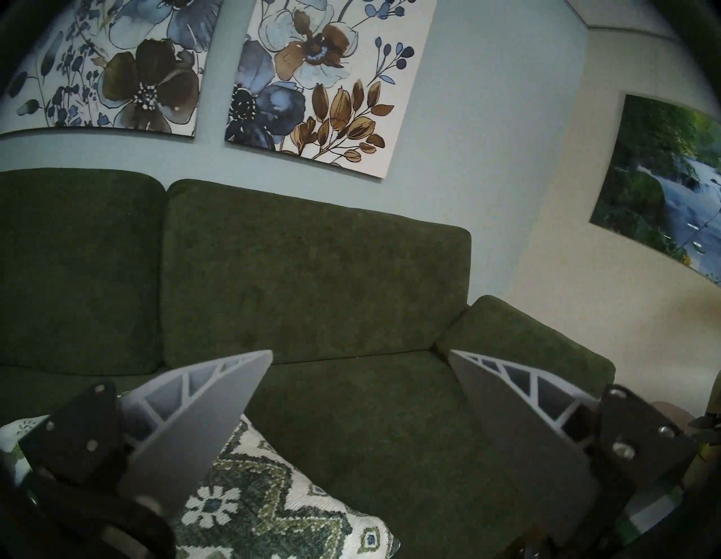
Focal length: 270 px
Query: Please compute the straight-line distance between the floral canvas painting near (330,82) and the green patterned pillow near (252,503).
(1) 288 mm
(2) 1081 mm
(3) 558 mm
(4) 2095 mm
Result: 2
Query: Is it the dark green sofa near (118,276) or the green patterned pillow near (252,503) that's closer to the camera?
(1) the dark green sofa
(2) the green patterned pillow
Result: 2
